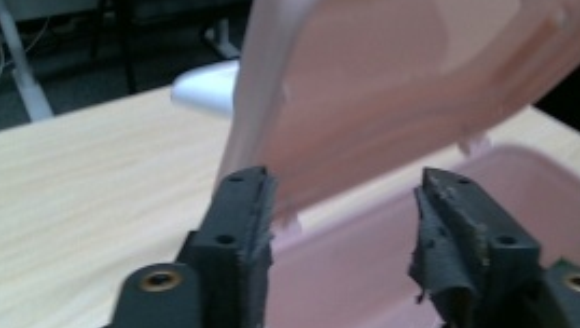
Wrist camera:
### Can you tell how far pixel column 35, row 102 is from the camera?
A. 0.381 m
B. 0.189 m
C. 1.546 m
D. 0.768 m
C

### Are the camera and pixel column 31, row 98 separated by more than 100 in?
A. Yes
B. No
B

